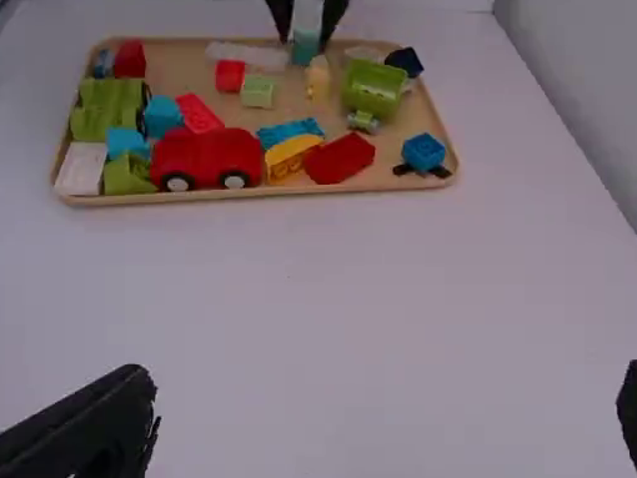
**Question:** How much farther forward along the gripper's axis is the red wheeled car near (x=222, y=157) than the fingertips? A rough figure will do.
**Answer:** 13in

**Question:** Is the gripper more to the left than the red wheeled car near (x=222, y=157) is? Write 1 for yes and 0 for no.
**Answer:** 0

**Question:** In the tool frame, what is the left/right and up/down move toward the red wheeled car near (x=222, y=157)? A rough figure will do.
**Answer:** 6in to the left / 3in down

